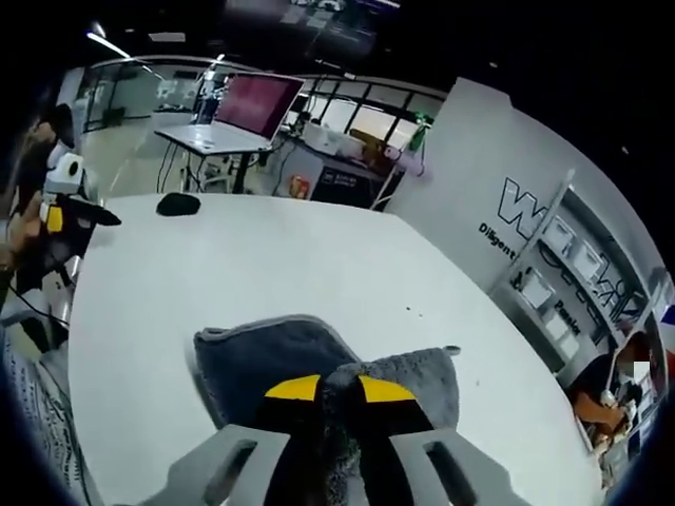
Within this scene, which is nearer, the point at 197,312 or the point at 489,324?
the point at 197,312

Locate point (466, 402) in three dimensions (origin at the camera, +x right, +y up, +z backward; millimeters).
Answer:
(235, -245, -307)

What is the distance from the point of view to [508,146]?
1.66 meters

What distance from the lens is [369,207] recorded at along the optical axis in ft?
9.18

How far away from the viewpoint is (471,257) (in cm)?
218.6

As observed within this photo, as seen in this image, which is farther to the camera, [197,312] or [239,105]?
[239,105]

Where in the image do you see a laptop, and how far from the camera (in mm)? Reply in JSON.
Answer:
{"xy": [248, 114], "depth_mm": 574}

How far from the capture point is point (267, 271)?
37.6 centimetres

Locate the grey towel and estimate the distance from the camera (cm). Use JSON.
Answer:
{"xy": [253, 357], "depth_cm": 20.5}

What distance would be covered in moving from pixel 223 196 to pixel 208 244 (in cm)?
22.6

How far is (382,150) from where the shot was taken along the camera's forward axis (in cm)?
236.8

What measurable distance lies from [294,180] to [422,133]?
158.5 centimetres

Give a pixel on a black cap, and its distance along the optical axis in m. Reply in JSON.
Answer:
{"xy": [177, 203], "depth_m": 0.372}

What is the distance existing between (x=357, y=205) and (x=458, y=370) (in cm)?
250.2

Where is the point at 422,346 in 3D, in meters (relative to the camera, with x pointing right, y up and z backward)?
(0.159, -0.147, -0.388)

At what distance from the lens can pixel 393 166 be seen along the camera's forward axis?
7.449 ft

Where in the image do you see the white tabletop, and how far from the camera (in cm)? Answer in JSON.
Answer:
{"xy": [264, 264], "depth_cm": 38.7}

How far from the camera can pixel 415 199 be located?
100.68 inches

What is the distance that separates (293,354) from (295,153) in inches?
96.85

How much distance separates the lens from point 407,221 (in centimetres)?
268.4

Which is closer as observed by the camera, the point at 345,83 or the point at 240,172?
the point at 240,172
